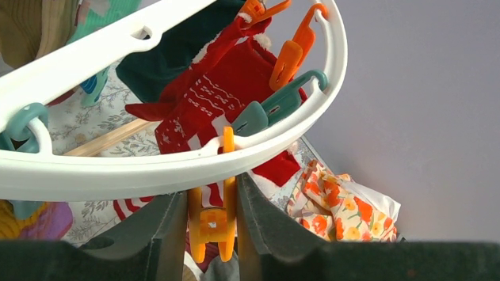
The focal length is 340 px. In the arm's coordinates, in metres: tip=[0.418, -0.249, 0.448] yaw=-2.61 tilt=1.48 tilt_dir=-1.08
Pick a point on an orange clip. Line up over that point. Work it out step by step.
Orange clip: pixel (210, 220)
Going straight down, the gripper lands at: (213, 176)
Offset right in the image ~ -0.004 m
Offset up in the image ~ -0.023 m
Image right, in the arm's axes = (cos(yaw), sin(yaw)) = (cos(-2.61), sin(-2.61)) = (-0.862, -0.507)
Image up, in the arm's axes = (-sin(yaw), cos(yaw)) = (0.507, -0.862)
Move = offset right * image right + offset up * image up = -0.004 * (-0.862, -0.507) + (-0.023) * (0.507, -0.862) = (-0.008, 0.022) m
New position = tip + move = (0.418, -0.249) + (-0.008, 0.022) = (0.410, -0.227) m
Length of the move = sqrt((-0.008)**2 + 0.022**2) = 0.023 m
Lined up already (within 0.02 m)? 0.023 >= 0.02, so no
